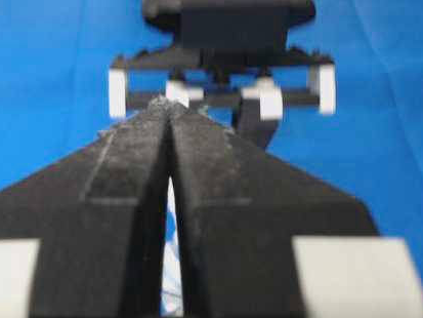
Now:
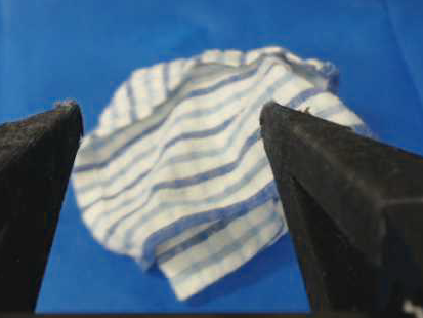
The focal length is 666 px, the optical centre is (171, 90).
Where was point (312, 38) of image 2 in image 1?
[332, 121]
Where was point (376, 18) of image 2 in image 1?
[386, 111]
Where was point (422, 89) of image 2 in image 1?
out of view
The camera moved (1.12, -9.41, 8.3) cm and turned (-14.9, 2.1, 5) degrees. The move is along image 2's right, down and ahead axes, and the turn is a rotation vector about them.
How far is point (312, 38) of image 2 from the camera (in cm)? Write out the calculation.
Match in image 1: (332, 121)
Lens distortion: small
Corrected for the turn = (332, 121) rotated by (14.9, -2.1, -5) degrees = (304, -67)
Disparity in y = -67 − 38 = -105 px
Pixels from centre = -67 − 90 = -157 px
Depth = (focal length × move down − pixels from centre × move ahead) / disparity = (666 × (-9.41) − (-157) × 8.3) / (-105) = (-6267.06 − (-1303.1)) / (-105) = -4963.96 / (-105) = 47.3 cm
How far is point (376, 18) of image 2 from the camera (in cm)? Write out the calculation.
Match in image 1: (386, 111)
Lens distortion: small
Corrected for the turn = (386, 111) rotated by (14.9, -2.1, -5) degrees = (359, -82)
Disparity in y = -82 − 18 = -100 px
Pixels from centre = -82 − 90 = -172 px
Depth = (focal length × move down − pixels from centre × move ahead) / disparity = (666 × (-9.41) − (-172) × 8.3) / (-100) = (-6267.06 − (-1427.6)) / (-100) = -4839.46 / (-100) = 48.4 cm
